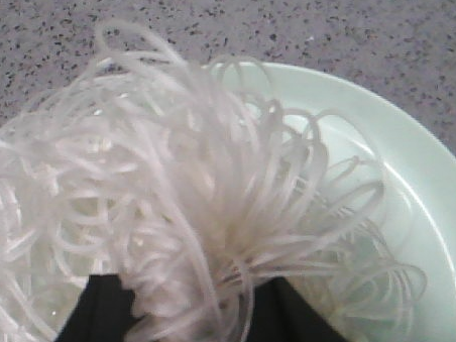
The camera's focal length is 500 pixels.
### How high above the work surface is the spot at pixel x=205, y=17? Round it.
0 inches.

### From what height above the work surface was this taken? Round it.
8 inches.

